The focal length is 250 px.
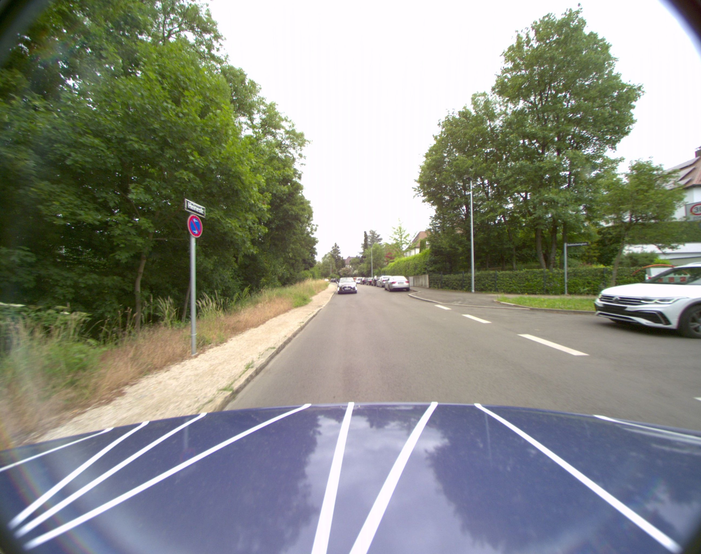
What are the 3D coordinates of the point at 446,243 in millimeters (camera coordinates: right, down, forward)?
(7651, -2903, 19826)

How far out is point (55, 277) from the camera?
19.8 feet

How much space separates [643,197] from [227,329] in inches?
578

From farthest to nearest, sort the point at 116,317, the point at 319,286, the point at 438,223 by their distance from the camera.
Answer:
1. the point at 319,286
2. the point at 438,223
3. the point at 116,317

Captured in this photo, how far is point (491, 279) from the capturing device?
16422 mm

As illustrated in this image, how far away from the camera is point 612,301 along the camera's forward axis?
631cm

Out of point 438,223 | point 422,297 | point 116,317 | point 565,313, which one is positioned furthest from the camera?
point 438,223

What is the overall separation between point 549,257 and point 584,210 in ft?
13.3

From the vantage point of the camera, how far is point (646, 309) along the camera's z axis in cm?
557

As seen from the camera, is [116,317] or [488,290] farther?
[488,290]

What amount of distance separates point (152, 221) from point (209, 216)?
2.30 metres

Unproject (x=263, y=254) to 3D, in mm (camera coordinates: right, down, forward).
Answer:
(-8375, -2334, 23271)

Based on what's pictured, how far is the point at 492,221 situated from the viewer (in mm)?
17091

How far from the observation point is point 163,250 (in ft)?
31.8

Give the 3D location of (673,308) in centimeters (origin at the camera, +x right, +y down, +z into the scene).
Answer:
(684, 61, 523)

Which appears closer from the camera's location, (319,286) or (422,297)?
(422,297)

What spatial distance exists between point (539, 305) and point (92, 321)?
1561 centimetres

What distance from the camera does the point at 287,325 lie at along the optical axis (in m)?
8.08

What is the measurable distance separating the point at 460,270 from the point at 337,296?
37.6ft

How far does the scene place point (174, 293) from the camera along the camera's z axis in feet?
32.6

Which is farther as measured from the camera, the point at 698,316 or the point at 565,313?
the point at 565,313

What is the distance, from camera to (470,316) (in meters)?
9.23

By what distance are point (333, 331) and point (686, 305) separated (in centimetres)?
800
